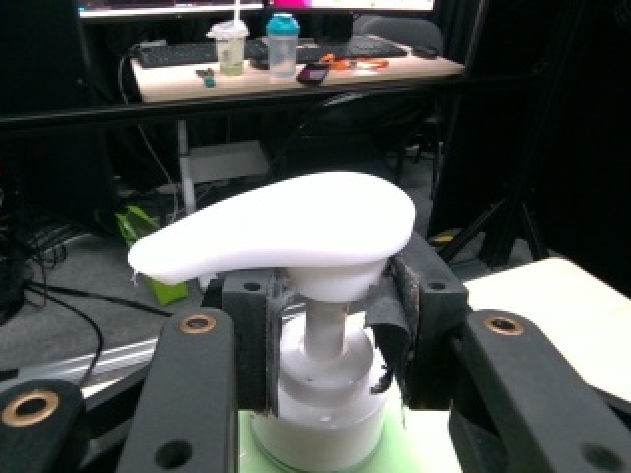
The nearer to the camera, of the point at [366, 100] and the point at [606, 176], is the point at [366, 100].
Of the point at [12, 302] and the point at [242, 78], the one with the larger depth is the point at [12, 302].
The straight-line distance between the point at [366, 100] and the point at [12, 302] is 1.32 m.
